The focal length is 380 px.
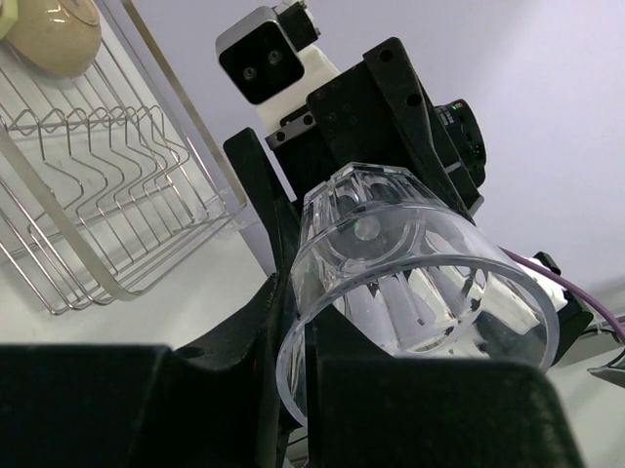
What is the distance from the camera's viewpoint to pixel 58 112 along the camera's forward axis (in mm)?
457

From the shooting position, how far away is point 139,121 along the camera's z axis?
0.600 meters

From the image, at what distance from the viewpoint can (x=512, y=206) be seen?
2.440 feet

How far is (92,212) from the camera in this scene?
443 millimetres

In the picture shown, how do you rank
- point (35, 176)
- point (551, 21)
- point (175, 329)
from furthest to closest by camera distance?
point (551, 21) → point (175, 329) → point (35, 176)

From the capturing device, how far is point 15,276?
0.336m

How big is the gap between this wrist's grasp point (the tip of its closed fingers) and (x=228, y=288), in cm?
51.2

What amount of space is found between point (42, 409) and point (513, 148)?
79.6 centimetres

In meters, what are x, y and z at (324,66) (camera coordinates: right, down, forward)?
(0.008, -0.103, 0.232)

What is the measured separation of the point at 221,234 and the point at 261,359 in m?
0.625

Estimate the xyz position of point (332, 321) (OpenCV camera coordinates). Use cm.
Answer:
(0.5, 2.1, 9.6)

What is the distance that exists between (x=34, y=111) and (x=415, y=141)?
0.453m

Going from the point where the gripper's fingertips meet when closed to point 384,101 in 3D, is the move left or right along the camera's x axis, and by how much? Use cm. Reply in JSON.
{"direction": "right", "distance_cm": 4.2}

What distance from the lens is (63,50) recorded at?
1.385 ft

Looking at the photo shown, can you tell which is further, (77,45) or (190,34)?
(190,34)

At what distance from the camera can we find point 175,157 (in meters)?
0.645

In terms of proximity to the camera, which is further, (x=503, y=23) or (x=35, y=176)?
(x=503, y=23)

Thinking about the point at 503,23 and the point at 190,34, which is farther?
the point at 190,34

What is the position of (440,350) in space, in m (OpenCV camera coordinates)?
(0.049, 0.043, 0.143)

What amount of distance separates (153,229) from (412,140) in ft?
1.461

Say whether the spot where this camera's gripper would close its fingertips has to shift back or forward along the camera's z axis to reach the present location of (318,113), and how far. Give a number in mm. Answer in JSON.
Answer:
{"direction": "forward", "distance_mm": 56}

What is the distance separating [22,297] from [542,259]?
21.62 inches

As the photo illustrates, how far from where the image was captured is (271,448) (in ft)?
0.389

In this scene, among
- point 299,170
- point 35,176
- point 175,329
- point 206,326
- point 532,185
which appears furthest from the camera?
point 532,185

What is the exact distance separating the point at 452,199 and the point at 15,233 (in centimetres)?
38.1

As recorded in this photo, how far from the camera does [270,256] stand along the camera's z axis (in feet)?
2.649

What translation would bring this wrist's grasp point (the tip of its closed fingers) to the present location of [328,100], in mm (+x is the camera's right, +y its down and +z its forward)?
(15, -90, 54)
